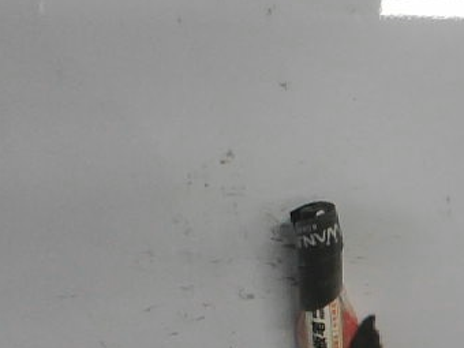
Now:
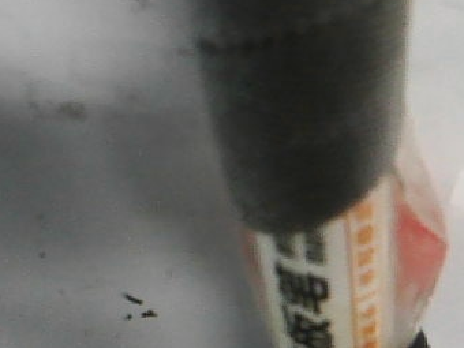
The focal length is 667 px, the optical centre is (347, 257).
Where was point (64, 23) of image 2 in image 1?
[252, 270]
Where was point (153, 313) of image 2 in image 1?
out of view
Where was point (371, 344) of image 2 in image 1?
out of view
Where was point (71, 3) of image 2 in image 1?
[255, 265]
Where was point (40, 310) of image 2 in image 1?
out of view
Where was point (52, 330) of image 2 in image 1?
out of view
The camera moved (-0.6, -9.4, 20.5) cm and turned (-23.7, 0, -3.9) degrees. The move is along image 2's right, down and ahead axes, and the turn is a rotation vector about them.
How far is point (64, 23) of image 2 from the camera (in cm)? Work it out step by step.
Same point in image 1: (252, 270)
Lens distortion: small
Corrected for the turn = (252, 270) rotated by (23.7, 0, 3.9) degrees = (253, -28)
Shift in x = 253 - 64 = 189 px
Pixels from centre = 253 - 347 = -94 px
Depth = (focal length · move right - pixels from centre · move ahead) / shift = (667 · (-0.6) - (-94) · 20.5) / 189 = (-400.2 - (-1927)) / 189 = 1526.8 / 189 = 8.1 cm
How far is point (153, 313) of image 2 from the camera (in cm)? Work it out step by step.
Same point in image 1: out of view, so can't triangulate
Estimated depth ≈ 11.9 cm
